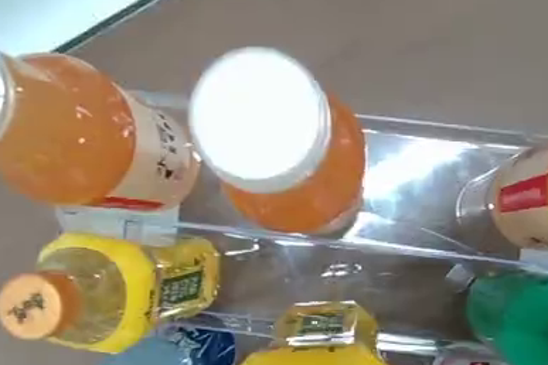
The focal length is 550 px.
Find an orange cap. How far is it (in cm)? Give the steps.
Location: (36, 303)
Endpoints: (37, 273), (37, 338)
Apparent size = 338 - 273 = 65 px
Real size ~ 2.8 cm
Depth = focal length * real size / apparent size = 550 * 2.8 / 65 = 23.7 cm
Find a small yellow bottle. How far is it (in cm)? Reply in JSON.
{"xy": [96, 293], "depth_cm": 25.7}
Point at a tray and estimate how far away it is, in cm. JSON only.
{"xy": [424, 227], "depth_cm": 34.7}
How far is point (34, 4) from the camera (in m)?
0.533
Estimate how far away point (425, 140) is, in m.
0.338
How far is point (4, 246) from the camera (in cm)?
54.9
